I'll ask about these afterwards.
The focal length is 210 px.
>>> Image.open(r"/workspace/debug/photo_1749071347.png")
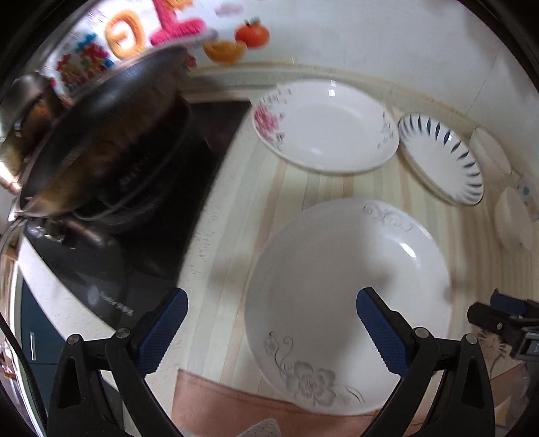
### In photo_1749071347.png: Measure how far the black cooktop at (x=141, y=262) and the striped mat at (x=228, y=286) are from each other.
5.3 in

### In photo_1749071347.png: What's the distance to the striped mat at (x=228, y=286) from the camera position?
9.1 in

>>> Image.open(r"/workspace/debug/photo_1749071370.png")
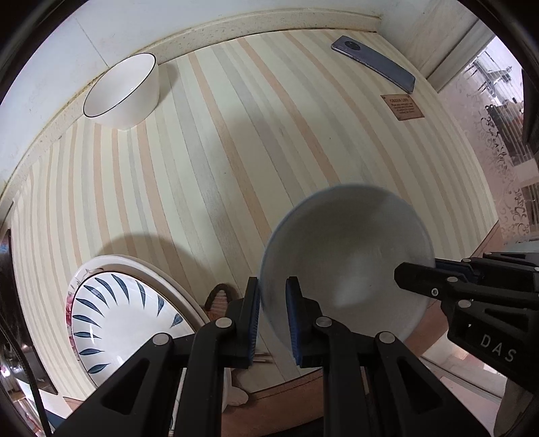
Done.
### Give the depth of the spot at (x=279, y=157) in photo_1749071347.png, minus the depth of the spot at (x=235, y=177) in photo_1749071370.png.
3.4 in

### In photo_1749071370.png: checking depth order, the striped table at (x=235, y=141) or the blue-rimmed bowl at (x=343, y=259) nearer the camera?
the blue-rimmed bowl

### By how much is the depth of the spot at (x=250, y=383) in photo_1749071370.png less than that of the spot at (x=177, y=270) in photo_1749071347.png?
2.4 in

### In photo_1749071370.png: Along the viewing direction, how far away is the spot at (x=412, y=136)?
8.9 in

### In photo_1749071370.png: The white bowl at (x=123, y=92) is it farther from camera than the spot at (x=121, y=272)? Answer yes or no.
yes

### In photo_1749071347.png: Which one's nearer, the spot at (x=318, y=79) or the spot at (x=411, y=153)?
the spot at (x=411, y=153)

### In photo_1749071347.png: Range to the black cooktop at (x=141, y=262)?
9.7 in

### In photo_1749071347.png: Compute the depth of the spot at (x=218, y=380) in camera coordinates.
7.4 in

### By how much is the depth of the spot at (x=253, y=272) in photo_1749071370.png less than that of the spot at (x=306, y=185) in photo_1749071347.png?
3.0 in

